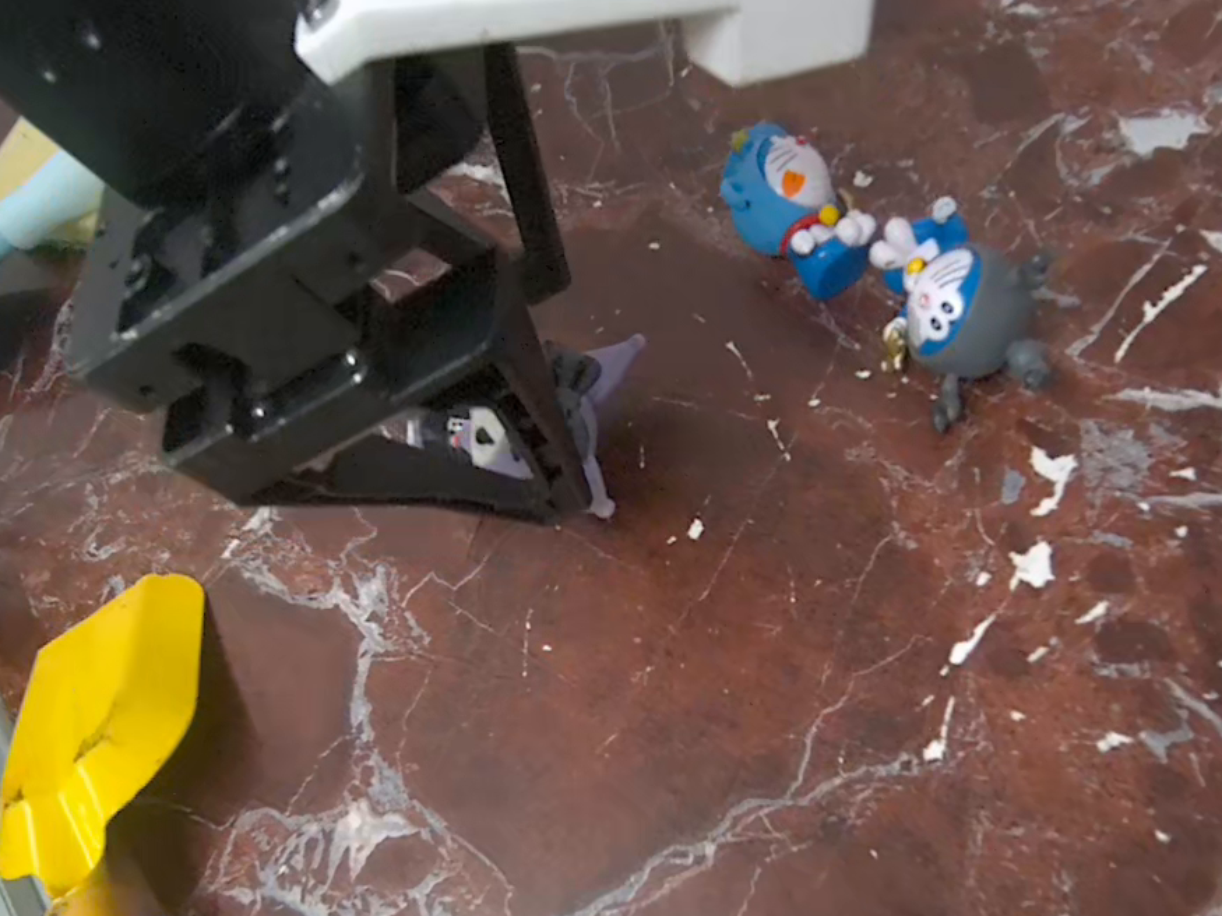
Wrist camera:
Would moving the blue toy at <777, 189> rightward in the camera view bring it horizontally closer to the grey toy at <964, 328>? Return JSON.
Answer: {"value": "yes"}
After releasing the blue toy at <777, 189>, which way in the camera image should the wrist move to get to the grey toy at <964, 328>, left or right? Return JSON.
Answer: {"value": "right"}
